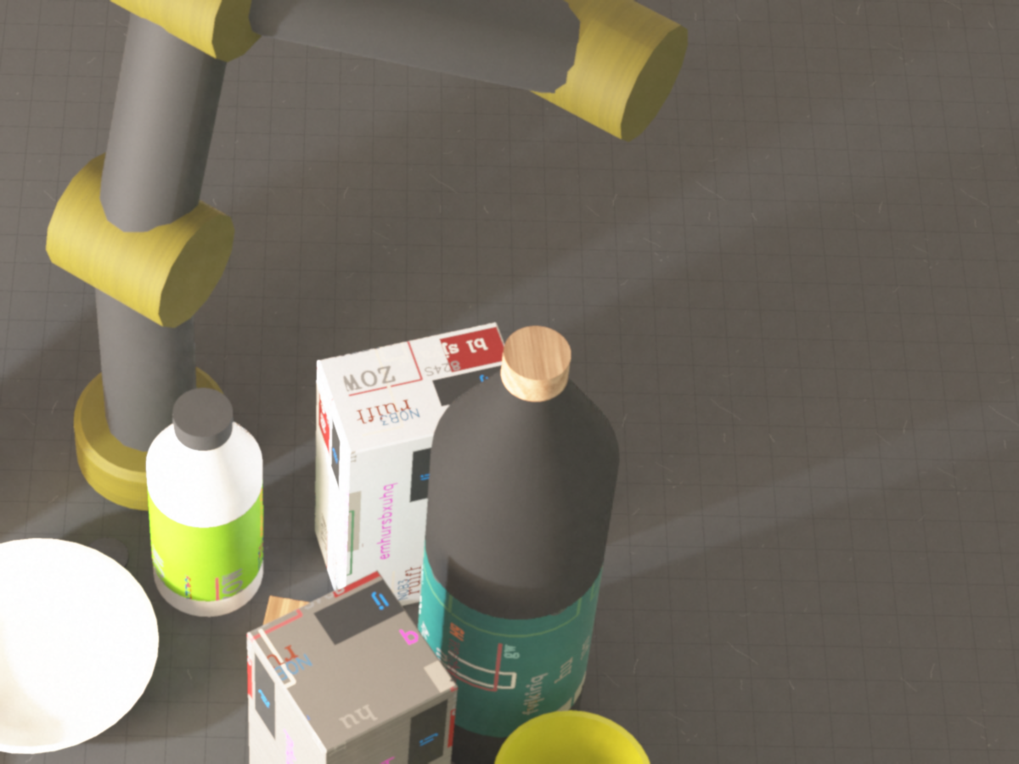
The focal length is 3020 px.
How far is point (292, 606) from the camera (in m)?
1.592
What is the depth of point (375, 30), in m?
1.438
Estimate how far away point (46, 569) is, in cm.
160.6
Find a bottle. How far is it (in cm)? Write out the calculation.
Position in the image: (516, 542)
Edges: (425, 539), (603, 552)
Size in the image = √((603 - 425)² + (552 - 539)²) = 178 px
Actual size ≈ 8.5 cm
Distance from the camera = focal length · actual size / size in the image = 3020 · 8.5 / 178 = 144.2 cm
